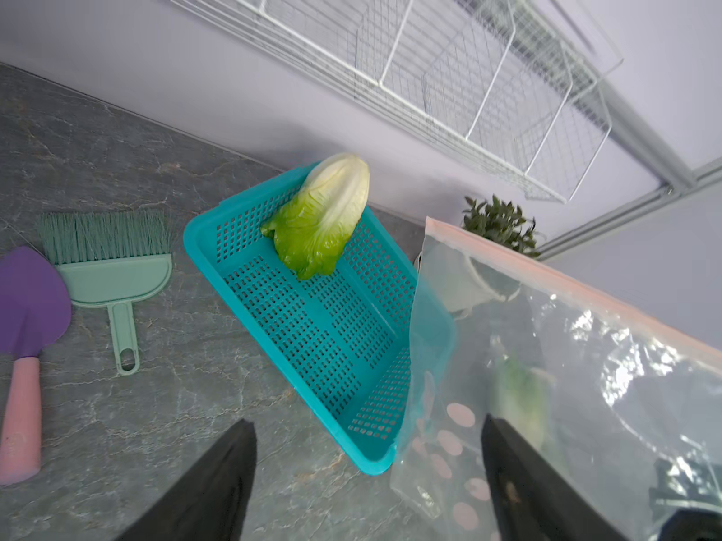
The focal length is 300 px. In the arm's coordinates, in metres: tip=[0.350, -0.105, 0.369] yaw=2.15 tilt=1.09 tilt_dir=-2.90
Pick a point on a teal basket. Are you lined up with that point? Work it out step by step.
Teal basket: pixel (330, 325)
Spot straight below the gripper: (202, 451)
Gap right in the picture ≈ 0.154 m
Gap up in the picture ≈ 0.171 m
Picture right, in the arm's axes = (cos(yaw), sin(yaw)) = (cos(2.15), sin(2.15)) = (-0.547, 0.837)
Picture up, in the arm's axes = (-sin(yaw), cos(yaw)) = (-0.837, -0.547)
Move = gap right · picture right + gap up · picture up = 0.154 · (-0.547, 0.837) + 0.171 · (-0.837, -0.547) = (-0.227, 0.035) m
New position = tip + move = (0.350, -0.105) + (-0.227, 0.035) = (0.123, -0.070) m
Distance to move = √((-0.227)² + 0.035²) = 0.230 m
Lined up (within 0.02 m)? 0.230 ≥ 0.02, so no
